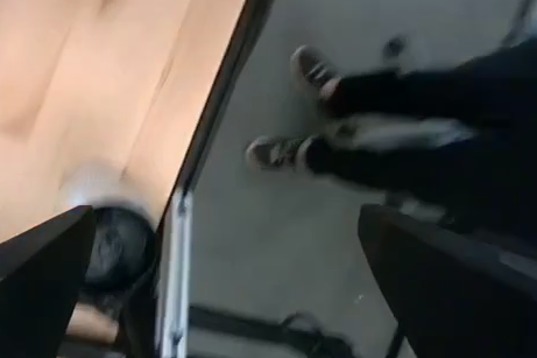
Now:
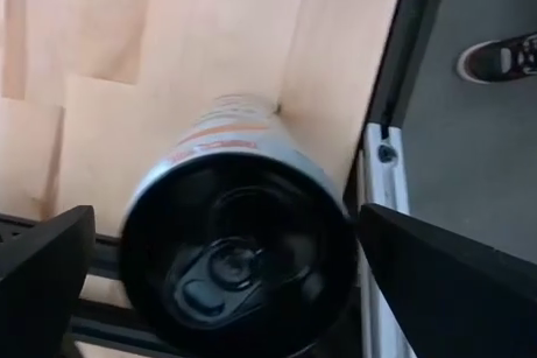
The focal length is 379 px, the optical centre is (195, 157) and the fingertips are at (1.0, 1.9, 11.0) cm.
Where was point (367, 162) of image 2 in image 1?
[171, 214]
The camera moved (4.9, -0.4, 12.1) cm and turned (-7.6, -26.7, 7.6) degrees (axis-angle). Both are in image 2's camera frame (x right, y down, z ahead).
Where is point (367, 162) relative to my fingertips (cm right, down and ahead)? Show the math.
Match in image 1: (171, 214)
Lens distortion: small
Corrected for the turn = (171, 214) rotated by (7.6, 26.7, -7.6) degrees = (361, 156)
Disparity in x = 361 - 367 = -6 px, too small to triangulate
Estimated depth ≈ 21.9 cm
Right of the camera = (x - centre x) * depth / focal length = (367 - 195) * 21.9 / 379 = 9.9 cm
Down from the camera = (y - centre y) * depth / focal length = (162 - 157) * 21.9 / 379 = 0.3 cm
Offset = (right, down, depth) - fingertips = (9.9, 0.3, 21.9) - (1.0, 1.9, 11.0) = (8.9, -1.6, 10.9) cm
Between the fingers? no
